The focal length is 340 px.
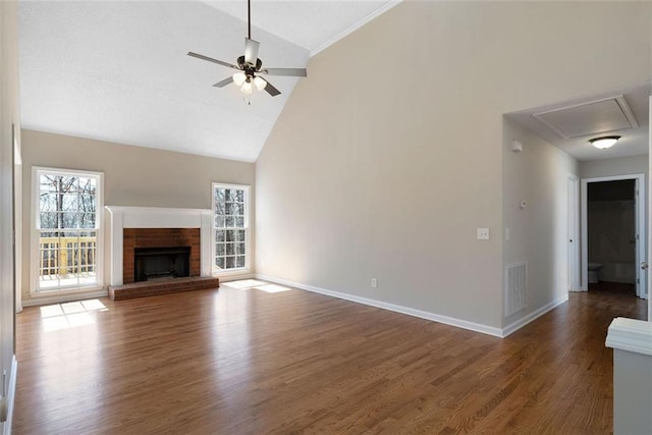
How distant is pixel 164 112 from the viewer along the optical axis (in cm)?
568

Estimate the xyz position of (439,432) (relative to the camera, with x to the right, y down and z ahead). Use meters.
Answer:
(0.69, 1.30, 2.04)

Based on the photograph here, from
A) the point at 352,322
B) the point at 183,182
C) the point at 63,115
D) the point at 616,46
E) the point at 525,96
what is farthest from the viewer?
the point at 183,182

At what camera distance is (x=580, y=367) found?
2.94 m

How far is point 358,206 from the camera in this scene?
5.25 meters

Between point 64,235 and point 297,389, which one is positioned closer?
point 297,389

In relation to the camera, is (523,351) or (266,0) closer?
(523,351)

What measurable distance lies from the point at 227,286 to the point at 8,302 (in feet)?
14.8

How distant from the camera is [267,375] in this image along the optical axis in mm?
2797

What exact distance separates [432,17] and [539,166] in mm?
2401

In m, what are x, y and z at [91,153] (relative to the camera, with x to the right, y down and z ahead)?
(-3.93, -1.07, 5.64)

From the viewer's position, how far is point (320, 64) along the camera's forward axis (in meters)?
5.83

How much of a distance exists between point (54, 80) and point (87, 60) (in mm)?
571

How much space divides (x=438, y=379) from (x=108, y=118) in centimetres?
591

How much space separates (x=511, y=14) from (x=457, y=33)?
59 centimetres

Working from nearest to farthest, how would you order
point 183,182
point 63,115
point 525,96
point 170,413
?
point 170,413 → point 525,96 → point 63,115 → point 183,182

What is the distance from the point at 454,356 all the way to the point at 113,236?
561 centimetres

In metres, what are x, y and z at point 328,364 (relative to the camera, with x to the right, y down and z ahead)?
(0.02, 1.31, 3.01)

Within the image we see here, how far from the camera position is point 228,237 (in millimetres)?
7395

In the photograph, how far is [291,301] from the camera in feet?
17.7

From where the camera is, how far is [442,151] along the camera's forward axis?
13.7ft

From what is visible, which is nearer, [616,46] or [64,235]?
[616,46]

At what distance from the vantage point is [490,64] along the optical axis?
3.74 metres
